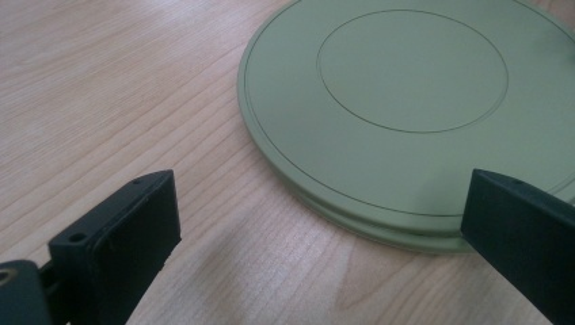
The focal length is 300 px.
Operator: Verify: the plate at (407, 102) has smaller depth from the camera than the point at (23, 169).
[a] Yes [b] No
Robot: [a]
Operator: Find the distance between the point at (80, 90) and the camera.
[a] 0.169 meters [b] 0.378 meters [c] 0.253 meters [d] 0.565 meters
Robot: [a]
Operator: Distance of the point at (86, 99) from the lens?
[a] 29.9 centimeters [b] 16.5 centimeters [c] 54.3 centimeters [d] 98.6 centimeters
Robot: [b]
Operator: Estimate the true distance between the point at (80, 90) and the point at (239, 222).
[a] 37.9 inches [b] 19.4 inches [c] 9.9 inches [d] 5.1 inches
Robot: [d]
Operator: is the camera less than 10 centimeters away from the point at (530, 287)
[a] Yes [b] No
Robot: [a]
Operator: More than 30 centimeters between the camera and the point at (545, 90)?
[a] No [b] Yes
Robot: [a]
